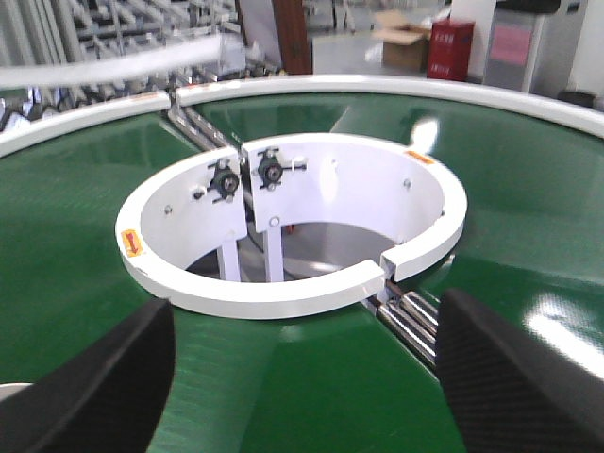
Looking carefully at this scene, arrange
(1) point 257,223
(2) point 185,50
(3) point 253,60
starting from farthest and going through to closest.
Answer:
(3) point 253,60 → (2) point 185,50 → (1) point 257,223

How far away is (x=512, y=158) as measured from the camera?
1.090 meters

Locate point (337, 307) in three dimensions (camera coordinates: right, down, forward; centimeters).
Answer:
(4.7, 13.6, 65.4)

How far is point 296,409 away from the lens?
1.739 ft

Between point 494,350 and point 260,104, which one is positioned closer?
point 494,350

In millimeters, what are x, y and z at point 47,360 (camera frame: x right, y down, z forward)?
(-330, 194, 605)

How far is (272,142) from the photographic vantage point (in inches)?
43.87

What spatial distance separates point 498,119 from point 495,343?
1346 mm

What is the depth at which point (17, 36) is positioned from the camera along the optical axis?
7.246 ft

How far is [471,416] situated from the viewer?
0.101 meters

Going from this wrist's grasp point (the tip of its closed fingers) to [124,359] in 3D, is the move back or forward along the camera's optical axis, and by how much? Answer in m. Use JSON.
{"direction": "back", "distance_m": 0.032}

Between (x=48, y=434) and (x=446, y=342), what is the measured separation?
84mm

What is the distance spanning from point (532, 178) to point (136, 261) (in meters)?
0.804

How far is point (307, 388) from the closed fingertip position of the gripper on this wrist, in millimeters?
470

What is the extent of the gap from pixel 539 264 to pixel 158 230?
66.6 cm

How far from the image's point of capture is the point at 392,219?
1.068m

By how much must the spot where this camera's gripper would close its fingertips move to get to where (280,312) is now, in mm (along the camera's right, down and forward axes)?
(-32, 111, 520)

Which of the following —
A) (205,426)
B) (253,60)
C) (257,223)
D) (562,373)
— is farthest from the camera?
(253,60)

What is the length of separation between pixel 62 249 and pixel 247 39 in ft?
5.551

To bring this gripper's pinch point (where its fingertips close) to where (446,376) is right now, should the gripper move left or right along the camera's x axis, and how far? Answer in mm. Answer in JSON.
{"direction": "right", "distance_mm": 35}

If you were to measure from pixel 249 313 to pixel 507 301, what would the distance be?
0.367m

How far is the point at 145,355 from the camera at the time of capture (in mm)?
98

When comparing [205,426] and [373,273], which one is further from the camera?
[373,273]

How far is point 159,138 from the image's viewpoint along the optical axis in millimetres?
1265

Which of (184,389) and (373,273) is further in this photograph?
(373,273)

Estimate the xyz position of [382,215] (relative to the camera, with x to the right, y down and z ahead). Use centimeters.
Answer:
(18.4, 1.3, 108.7)

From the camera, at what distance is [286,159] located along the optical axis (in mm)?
1123
